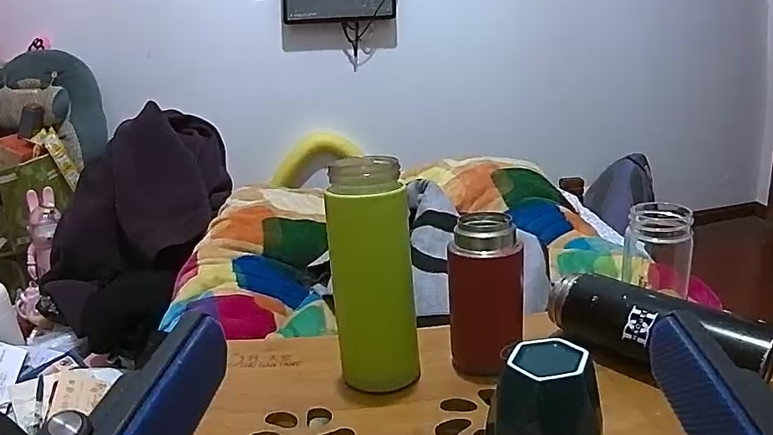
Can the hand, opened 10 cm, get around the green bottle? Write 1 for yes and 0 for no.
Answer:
1
